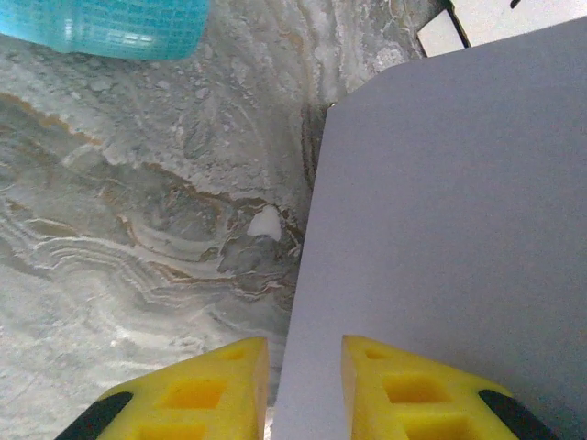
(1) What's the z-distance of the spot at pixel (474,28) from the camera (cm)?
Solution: 23.5
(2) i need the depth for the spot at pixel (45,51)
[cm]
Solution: 11.8
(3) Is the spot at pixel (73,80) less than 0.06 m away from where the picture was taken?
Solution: no
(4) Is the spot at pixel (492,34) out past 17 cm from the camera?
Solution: yes
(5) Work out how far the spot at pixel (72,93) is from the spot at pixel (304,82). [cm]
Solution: 10.3
